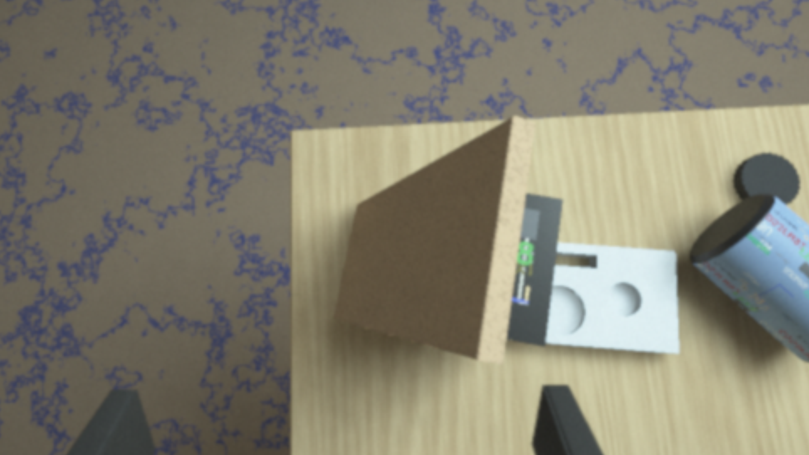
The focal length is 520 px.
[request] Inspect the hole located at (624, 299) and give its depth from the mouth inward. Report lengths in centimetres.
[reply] 1.0 cm.
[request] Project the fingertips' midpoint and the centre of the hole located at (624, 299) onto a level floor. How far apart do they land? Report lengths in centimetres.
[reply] 19.0 cm.
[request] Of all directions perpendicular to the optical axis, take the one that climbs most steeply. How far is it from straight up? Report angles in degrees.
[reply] 80°.
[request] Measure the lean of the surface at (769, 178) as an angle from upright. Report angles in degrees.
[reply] 90°.
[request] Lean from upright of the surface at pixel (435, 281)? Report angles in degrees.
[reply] 21°.
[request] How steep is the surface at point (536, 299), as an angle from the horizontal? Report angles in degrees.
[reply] 0°.
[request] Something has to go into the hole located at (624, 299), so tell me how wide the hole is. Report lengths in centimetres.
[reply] 2.6 cm.
